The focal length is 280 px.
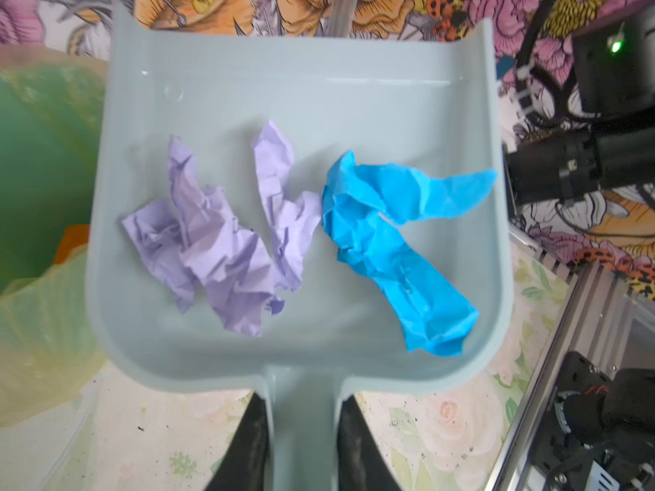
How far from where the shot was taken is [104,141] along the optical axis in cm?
9.3

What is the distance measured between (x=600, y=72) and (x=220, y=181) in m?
0.281

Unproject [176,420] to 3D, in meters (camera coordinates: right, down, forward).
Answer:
(-0.203, 0.220, 0.360)

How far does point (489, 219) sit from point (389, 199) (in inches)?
1.51

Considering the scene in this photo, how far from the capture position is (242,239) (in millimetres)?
101

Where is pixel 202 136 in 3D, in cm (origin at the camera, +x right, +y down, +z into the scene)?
(-5.4, -4.4, 11.4)

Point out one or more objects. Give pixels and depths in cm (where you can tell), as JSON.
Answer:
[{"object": "lilac scrap", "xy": [217, 238]}, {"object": "dustpan", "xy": [303, 84], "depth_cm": 11.8}, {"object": "yellowish liner", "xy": [4, 324], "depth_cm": 15.1}]

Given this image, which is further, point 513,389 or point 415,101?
point 513,389

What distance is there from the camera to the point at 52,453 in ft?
1.046

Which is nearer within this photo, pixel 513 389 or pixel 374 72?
pixel 374 72

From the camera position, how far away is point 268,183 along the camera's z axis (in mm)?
111

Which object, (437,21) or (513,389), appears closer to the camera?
(513,389)

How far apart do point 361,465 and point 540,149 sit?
29.7 centimetres

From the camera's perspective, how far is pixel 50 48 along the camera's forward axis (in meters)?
0.287

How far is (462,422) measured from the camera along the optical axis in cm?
43.9

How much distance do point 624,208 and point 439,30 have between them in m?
0.456

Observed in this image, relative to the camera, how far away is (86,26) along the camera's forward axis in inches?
11.93

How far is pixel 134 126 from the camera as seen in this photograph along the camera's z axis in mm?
103
